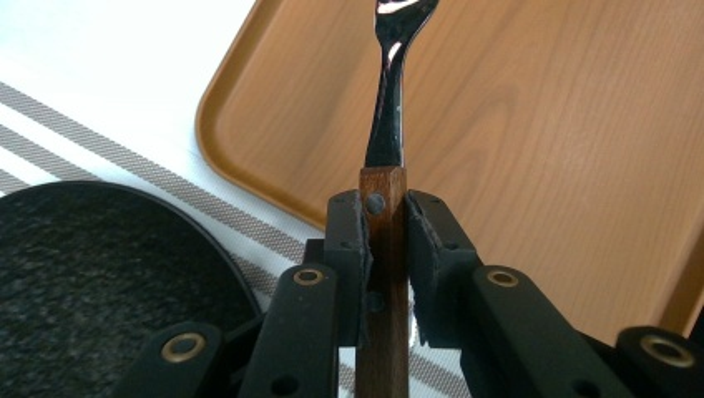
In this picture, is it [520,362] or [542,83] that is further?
[542,83]

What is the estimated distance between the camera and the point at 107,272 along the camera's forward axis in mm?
190

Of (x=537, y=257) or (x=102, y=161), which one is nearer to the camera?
(x=537, y=257)

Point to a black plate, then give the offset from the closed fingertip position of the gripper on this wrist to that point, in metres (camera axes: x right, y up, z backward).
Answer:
(100, 274), offset (-0.144, -0.034, -0.078)

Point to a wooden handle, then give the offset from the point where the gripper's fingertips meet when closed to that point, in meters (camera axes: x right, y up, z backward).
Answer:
(382, 206), offset (-0.002, 0.004, 0.015)

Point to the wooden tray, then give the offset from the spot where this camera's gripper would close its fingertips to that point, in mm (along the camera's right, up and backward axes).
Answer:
(515, 131), offset (77, 42, -79)

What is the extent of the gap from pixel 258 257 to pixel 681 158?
22.7cm

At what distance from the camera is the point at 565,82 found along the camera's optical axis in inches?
7.55

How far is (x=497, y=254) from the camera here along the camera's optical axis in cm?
18.5

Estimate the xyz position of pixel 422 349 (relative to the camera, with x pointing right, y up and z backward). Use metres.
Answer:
(0.037, -0.078, -0.185)

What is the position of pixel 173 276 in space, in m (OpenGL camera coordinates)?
(-0.091, -0.040, -0.184)

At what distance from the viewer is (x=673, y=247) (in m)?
0.180

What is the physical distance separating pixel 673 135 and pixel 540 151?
68mm

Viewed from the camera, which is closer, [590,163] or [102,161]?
[590,163]

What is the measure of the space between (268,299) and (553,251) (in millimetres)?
151

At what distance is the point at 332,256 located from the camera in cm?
7.7

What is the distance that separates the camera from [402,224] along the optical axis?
0.099m

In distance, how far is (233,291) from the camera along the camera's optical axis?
0.175 metres

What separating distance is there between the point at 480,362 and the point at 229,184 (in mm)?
167

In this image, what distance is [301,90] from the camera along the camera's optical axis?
0.201 metres
